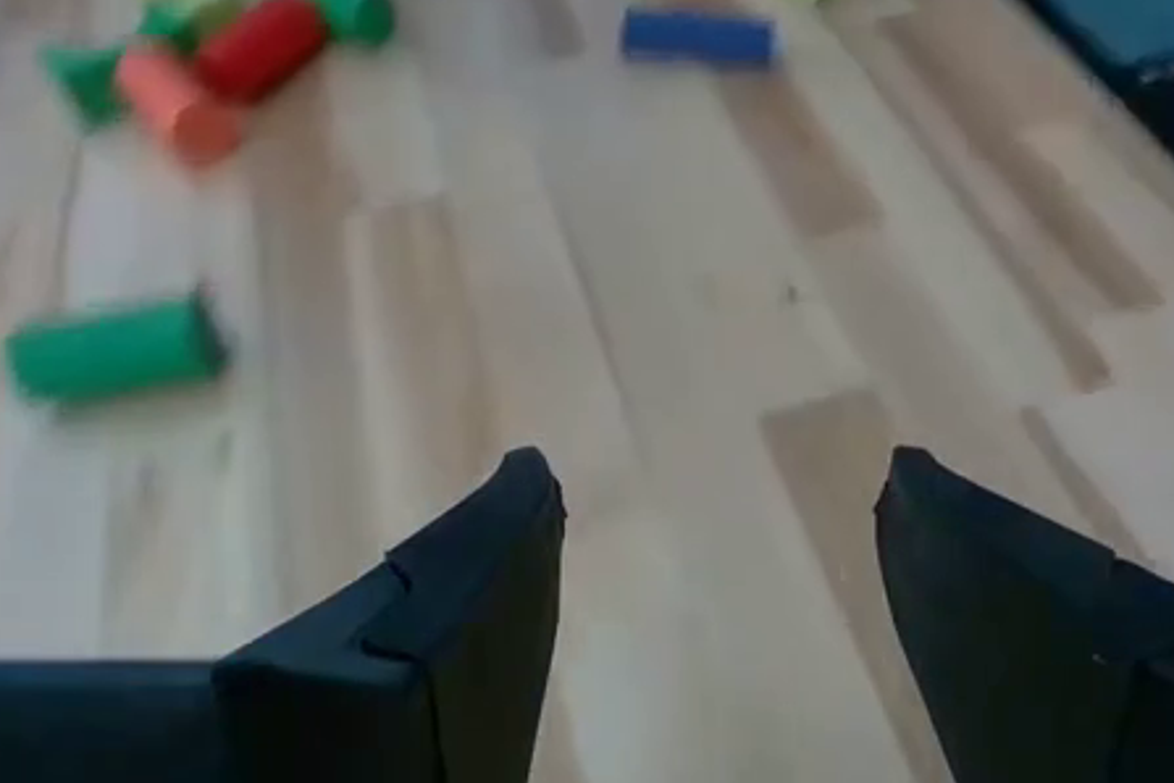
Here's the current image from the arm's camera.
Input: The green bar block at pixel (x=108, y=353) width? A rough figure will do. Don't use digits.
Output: Three centimetres.
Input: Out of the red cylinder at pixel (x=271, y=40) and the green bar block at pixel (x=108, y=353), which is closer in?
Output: The green bar block.
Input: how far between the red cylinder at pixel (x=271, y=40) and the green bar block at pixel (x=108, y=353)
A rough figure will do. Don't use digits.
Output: Nineteen centimetres.
